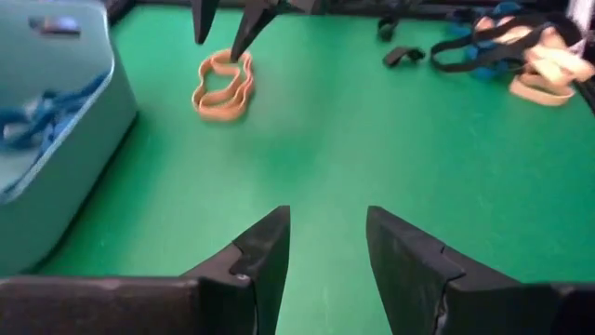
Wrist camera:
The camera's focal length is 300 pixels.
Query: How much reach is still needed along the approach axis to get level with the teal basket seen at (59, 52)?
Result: Around 27.7 cm to go.
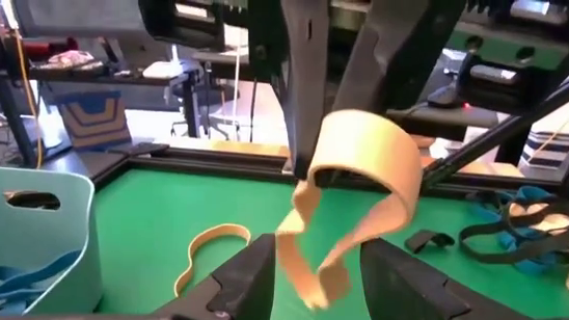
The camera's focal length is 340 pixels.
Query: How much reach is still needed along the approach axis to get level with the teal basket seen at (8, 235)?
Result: Around 20.3 cm to go.
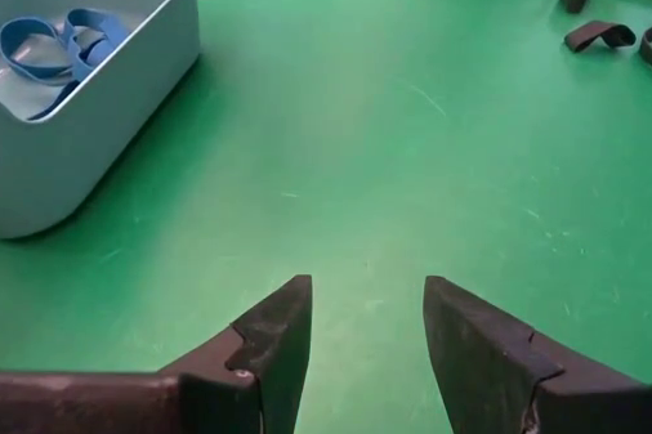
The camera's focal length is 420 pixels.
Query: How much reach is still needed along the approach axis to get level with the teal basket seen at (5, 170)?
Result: Around 11.2 cm to go.
